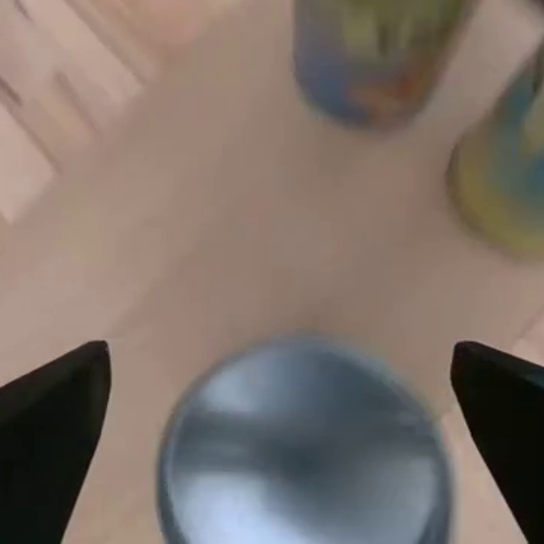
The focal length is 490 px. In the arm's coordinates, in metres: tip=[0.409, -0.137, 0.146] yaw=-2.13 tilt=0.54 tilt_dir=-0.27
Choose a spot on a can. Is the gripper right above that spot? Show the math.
Can: pixel (372, 50)
Going straight down, the gripper lands at: (307, 355)
Gap right in the image ≈ 0.026 m
Gap up in the image ≈ 0.096 m
Image right, in the arm's axes = (cos(yaw), sin(yaw)) = (cos(-2.13), sin(-2.13)) = (-0.531, -0.848)
Image up, in the arm's axes = (-sin(yaw), cos(yaw)) = (0.848, -0.531)
Move = gap right · image right + gap up · image up = 0.026 · (-0.531, -0.848) + 0.096 · (0.848, -0.531) = (0.068, -0.073) m
New position = tip + move = (0.409, -0.137) + (0.068, -0.073) = (0.477, -0.210) m
Length of the move = √(0.068² + (-0.073)²) = 0.100 m
Lined up (within 0.02 m)? 0.100 ≥ 0.02, so no
